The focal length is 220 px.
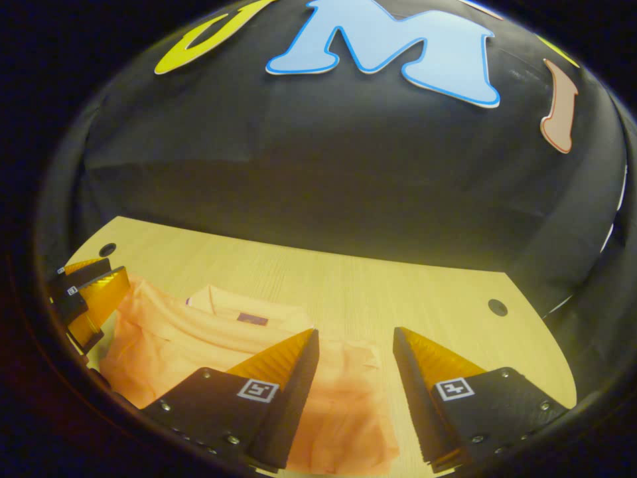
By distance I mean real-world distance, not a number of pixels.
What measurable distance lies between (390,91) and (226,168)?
0.927ft

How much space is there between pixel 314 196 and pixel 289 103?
0.567ft

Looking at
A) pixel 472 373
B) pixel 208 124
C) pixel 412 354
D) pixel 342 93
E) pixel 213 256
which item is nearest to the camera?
pixel 472 373

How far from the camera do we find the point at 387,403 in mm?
155

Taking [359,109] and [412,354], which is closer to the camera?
[412,354]

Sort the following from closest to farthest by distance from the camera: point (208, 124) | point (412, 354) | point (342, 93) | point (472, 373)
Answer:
point (472, 373) → point (412, 354) → point (342, 93) → point (208, 124)

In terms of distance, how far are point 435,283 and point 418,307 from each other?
0.092m

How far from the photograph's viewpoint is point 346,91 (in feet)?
0.738

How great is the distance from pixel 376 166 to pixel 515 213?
32.1 cm

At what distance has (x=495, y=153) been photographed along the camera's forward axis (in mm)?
231

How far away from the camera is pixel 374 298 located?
310mm

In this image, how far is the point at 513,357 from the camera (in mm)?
176

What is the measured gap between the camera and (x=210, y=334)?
209mm

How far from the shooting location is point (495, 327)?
243 millimetres

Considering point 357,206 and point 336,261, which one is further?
point 336,261

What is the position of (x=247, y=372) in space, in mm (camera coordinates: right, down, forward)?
(-39, 74, 82)

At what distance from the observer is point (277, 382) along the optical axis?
0.246ft

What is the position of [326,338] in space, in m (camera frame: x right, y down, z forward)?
(0.005, 0.140, 0.239)

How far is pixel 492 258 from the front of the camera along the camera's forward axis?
374 millimetres

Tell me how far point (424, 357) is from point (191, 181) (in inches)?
16.87

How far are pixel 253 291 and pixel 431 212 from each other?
1.058ft

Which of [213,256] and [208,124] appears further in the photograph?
[213,256]

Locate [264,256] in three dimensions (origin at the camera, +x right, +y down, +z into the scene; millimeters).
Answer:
(-97, 34, 369)
